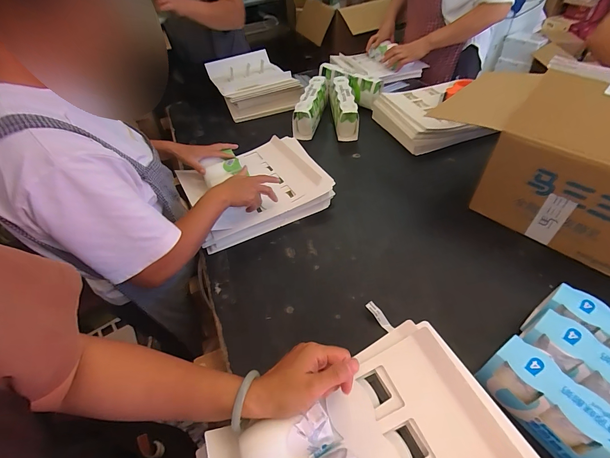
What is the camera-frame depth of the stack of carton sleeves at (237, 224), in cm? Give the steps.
Opposite edges: (190, 204), (313, 159)
Actual size across the line of sight: about 35.0 cm
Size in pixels = sqrt((313 - 190)^2 + (204 - 159)^2) = 131 px
Focal length: about 300 px
Distance = focal length * actual size / size in pixels = 300 * 35.0 / 131 = 80.2 cm
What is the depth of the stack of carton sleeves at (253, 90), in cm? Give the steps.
Opposite edges: (225, 100), (300, 82)
Actual size across the line of sight: about 31.7 cm
Size in pixels = sqrt((300 - 225)^2 + (100 - 82)^2) = 77 px
Distance = focal length * actual size / size in pixels = 300 * 31.7 / 77 = 123.5 cm
